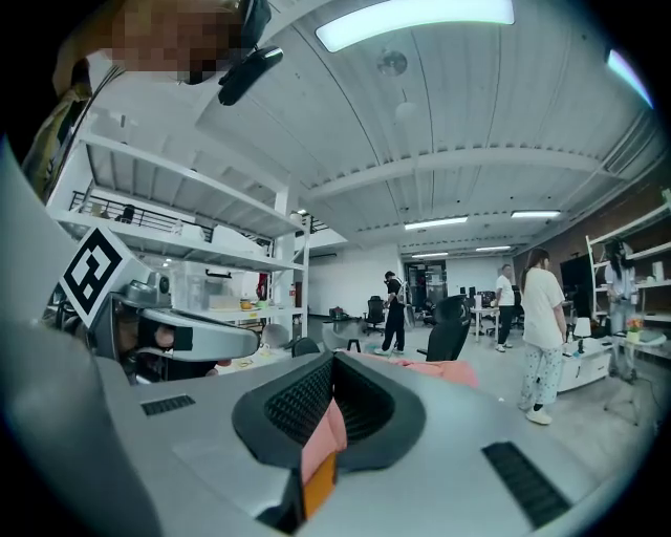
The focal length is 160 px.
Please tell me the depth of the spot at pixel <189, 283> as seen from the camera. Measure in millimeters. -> 797 millimeters.
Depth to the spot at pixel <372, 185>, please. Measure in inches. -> 91.3 inches.
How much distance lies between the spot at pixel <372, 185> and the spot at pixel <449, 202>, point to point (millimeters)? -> 1637 millimeters.
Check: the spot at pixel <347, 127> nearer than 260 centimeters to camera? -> Yes.
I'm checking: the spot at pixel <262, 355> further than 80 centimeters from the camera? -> Yes.
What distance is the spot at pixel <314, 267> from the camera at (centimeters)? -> 549.5 centimeters.
